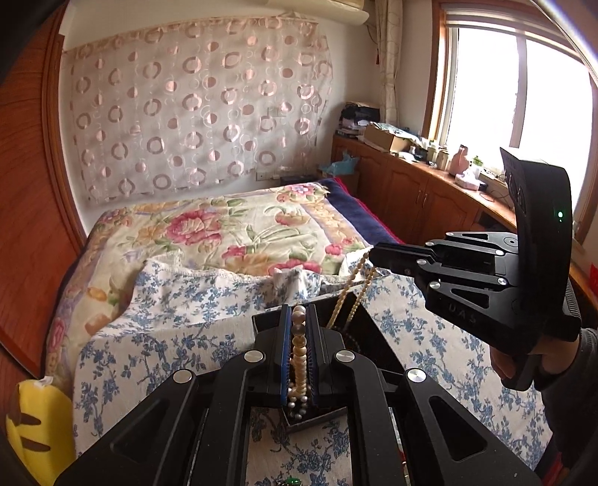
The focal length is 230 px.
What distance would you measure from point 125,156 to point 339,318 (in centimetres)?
199.5

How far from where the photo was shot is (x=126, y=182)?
1.46 metres

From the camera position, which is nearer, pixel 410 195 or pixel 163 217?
pixel 163 217

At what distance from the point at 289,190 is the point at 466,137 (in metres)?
1.49

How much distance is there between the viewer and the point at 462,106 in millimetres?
1199

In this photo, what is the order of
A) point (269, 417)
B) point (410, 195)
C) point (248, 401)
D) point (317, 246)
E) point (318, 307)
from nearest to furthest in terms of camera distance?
1. point (248, 401)
2. point (269, 417)
3. point (318, 307)
4. point (317, 246)
5. point (410, 195)

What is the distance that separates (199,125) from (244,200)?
3.078ft

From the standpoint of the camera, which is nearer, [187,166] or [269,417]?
[269,417]

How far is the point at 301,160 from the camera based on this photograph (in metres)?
2.01

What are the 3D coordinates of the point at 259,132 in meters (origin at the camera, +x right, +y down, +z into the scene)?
(-0.337, -1.037, 1.742)

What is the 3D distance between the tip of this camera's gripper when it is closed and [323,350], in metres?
0.05

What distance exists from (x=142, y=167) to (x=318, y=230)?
1.56 meters

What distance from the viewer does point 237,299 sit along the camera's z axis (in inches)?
26.02

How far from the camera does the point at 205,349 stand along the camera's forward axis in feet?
0.84

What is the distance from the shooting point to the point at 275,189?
1.33 m

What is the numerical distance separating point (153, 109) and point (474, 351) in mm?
2121

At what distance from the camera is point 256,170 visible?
76.54 inches

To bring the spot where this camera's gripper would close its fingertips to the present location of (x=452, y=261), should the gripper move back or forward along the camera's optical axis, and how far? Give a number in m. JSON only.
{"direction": "forward", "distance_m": 0.031}

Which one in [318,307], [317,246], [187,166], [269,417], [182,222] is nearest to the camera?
[269,417]

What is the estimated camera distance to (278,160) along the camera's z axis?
1943mm

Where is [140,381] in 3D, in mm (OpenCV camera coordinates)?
(-197, 157, 202)

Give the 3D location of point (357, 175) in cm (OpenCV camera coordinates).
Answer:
(50.0, -66.8, 182.3)

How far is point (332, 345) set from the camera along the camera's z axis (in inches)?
3.53

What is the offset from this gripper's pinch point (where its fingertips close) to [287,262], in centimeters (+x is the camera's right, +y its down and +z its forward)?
(-3.9, -0.7, 69.6)

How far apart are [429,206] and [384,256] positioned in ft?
4.56

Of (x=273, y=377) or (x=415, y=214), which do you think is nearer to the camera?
(x=273, y=377)

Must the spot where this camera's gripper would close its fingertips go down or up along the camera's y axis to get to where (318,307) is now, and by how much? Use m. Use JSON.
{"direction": "down", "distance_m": 0.029}
